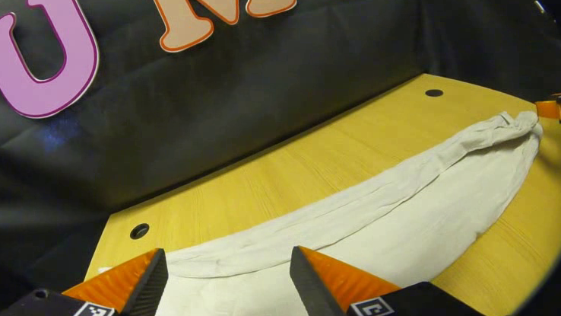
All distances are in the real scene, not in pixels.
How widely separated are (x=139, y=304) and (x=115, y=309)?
21 mm

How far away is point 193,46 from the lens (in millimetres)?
402

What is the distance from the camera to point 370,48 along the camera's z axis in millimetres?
584

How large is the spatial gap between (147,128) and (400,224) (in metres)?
0.489

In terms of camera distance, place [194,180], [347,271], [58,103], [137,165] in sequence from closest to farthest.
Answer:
[347,271], [58,103], [137,165], [194,180]

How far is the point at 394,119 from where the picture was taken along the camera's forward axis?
0.545m

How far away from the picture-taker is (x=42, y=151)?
328mm

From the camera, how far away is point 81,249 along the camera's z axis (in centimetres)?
45.5

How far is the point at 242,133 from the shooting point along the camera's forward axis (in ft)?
1.804

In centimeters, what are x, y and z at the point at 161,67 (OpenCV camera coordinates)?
(-21.9, -19.8, 39.2)

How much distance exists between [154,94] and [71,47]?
0.206 meters

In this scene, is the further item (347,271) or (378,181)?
(378,181)

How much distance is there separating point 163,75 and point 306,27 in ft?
1.135

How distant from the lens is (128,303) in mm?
70

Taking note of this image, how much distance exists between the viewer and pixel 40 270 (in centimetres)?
36.6

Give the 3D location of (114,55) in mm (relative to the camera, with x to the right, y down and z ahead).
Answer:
(-294, -216, 332)

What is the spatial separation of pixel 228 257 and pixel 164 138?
310 millimetres

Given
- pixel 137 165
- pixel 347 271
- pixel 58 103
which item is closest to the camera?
pixel 347 271

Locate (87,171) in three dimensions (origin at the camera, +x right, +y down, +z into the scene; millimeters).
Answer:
(-420, 40, 411)

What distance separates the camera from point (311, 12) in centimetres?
47.8

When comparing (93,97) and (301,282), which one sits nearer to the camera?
(301,282)

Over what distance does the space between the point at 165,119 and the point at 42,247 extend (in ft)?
1.835
